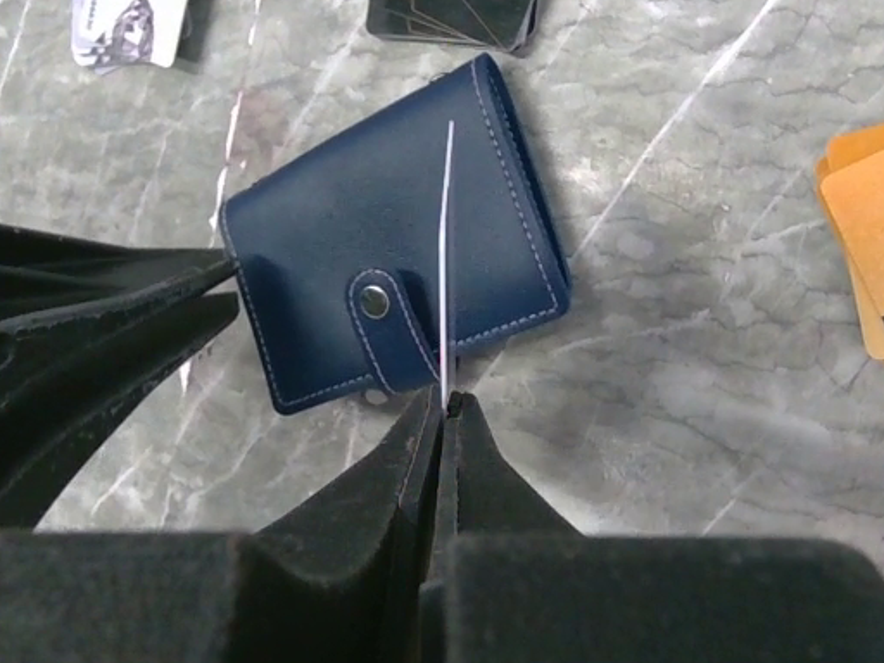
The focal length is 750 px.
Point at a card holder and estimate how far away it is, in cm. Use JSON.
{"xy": [330, 225], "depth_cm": 23.0}
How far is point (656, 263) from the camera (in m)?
0.20
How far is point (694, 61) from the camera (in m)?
0.20
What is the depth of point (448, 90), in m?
0.21
